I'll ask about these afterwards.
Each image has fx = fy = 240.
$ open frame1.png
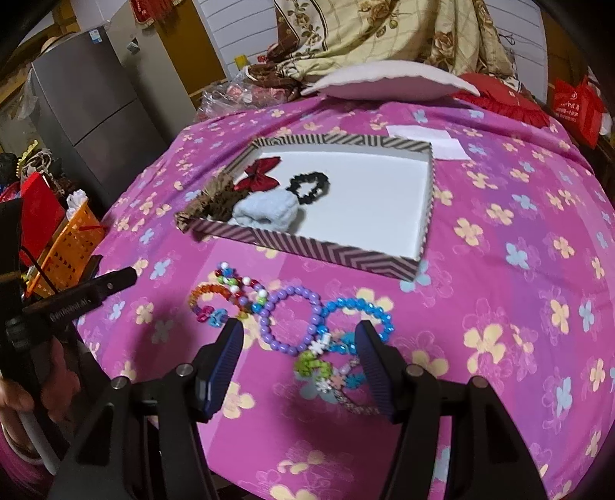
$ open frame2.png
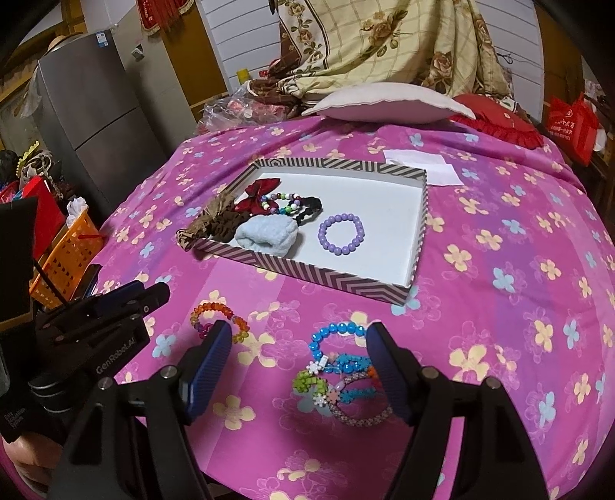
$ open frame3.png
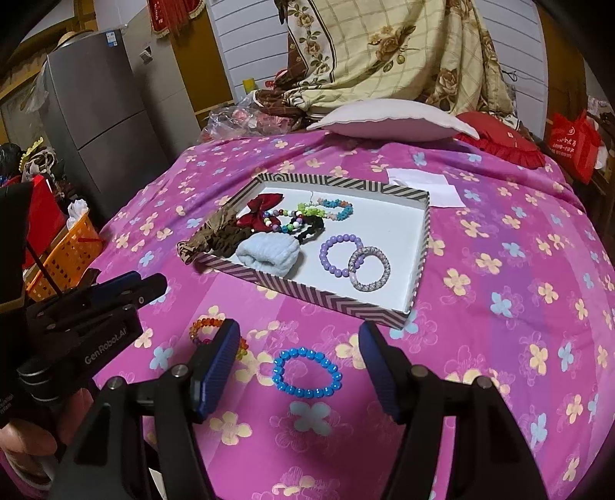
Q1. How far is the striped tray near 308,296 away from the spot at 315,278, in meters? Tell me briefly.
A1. Approximately 0.041 meters.

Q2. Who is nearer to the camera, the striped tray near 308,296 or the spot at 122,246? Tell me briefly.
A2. the striped tray near 308,296

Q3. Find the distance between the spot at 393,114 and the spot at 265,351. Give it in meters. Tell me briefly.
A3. Estimated: 0.549 meters.

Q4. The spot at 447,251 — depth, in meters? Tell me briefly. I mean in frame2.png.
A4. Around 0.250 meters.

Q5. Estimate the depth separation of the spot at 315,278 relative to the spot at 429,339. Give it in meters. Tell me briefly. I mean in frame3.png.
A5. Around 0.084 meters, I think.

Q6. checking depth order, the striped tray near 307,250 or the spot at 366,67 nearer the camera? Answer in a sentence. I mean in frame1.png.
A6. The closer one is the striped tray near 307,250.

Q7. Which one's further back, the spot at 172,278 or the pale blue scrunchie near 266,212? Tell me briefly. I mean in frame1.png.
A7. Farther: the spot at 172,278

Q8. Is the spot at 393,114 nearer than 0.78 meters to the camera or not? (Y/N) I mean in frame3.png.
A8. Y

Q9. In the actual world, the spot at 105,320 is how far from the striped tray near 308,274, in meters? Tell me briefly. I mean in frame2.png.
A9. ~0.200 meters

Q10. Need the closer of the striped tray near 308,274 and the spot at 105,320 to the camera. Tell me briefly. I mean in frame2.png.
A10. The spot at 105,320, I think.

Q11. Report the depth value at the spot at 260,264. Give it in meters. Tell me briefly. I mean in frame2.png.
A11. Around 0.293 meters.

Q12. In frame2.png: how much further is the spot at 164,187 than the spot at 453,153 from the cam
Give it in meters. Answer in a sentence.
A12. The spot at 164,187 sits 0.213 meters further back.

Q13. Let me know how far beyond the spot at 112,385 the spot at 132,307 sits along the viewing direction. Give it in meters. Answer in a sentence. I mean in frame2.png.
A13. I'd say 0.062 meters.

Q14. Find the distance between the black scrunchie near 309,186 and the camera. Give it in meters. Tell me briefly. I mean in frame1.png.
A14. Estimated at 0.331 meters.

